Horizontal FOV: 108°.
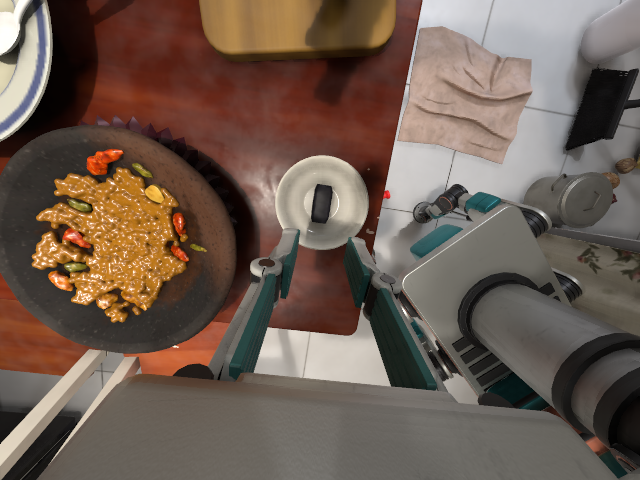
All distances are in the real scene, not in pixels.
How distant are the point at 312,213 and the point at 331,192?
0.101 feet

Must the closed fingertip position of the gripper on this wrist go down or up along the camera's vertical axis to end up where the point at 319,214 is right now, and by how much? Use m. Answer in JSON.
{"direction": "up", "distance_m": 0.041}

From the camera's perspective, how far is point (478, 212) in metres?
0.664

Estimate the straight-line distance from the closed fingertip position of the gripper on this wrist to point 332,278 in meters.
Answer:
0.138

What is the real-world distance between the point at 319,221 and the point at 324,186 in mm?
38

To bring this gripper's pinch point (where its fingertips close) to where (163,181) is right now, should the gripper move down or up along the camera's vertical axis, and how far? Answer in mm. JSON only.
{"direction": "up", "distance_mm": 68}

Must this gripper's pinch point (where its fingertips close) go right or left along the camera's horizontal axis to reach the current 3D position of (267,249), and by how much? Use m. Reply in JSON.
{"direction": "left", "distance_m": 0.068}

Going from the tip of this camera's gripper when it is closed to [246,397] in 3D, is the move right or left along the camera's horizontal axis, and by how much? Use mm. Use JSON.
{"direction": "left", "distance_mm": 16}

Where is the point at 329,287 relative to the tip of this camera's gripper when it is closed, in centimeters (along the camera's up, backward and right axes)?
(-5.0, -13.5, 1.1)

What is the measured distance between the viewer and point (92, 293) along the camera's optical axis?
0.788ft

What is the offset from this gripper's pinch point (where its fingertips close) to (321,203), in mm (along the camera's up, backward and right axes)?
(52, -82, 0)

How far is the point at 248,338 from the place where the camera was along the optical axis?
0.260 ft

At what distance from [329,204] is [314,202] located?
0.017 meters

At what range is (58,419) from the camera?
1134mm

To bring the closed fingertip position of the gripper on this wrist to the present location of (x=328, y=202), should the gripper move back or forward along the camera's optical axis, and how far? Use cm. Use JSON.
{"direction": "forward", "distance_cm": 8.2}

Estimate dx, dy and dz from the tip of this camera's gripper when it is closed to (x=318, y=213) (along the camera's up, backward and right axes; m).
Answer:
(0.042, -0.084, -0.004)

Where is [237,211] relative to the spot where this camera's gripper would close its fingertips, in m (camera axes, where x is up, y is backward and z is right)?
(0.047, -0.109, -0.102)

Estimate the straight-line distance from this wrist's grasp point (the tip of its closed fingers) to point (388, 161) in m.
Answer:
0.167

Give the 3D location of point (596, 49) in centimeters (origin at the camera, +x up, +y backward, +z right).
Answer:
(73.2, -89.3, 106.2)

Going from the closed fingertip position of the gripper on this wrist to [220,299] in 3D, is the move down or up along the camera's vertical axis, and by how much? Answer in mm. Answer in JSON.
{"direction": "down", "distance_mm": 47}
